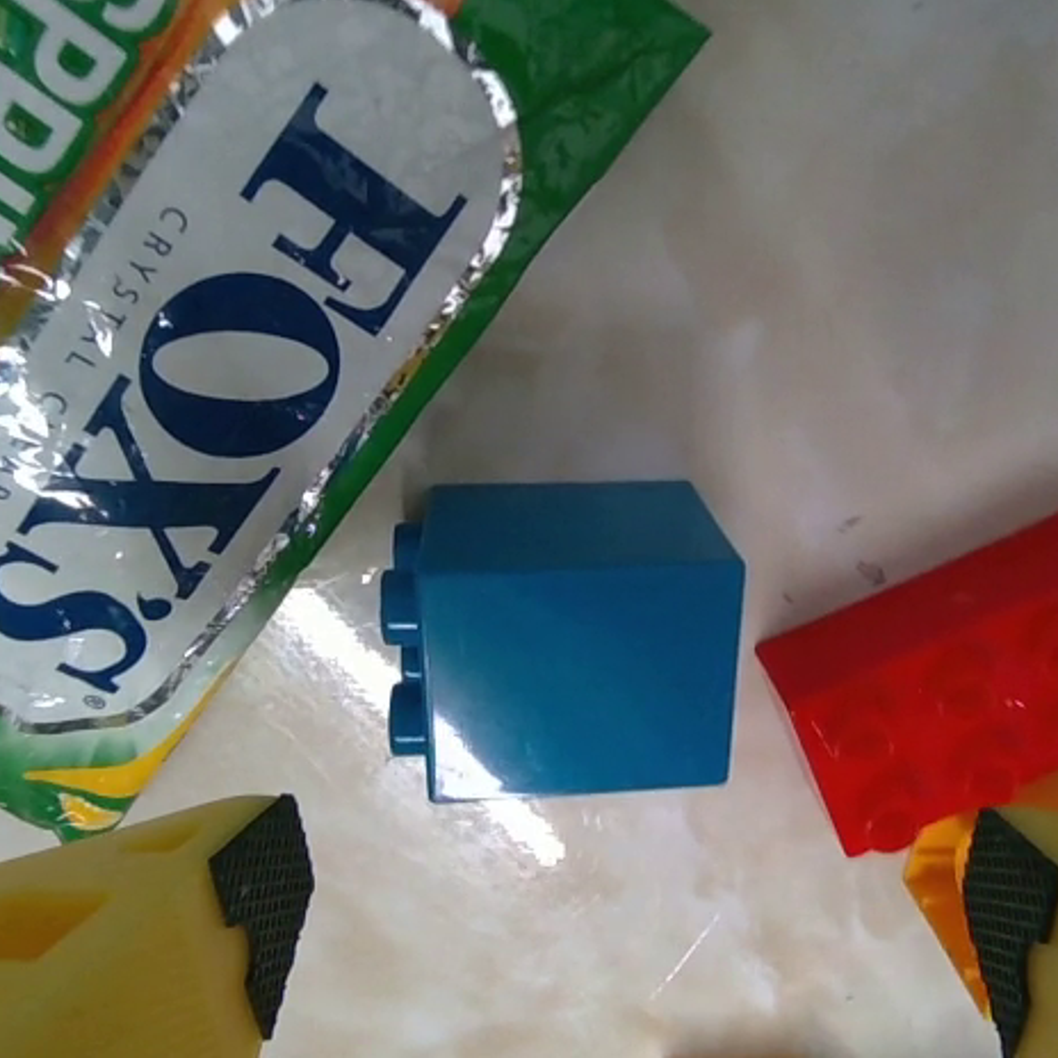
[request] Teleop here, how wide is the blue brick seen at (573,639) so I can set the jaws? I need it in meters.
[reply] 0.041 m
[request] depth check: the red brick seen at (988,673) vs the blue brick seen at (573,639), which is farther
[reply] the red brick
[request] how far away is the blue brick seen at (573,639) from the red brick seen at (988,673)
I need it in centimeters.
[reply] 6.5 cm
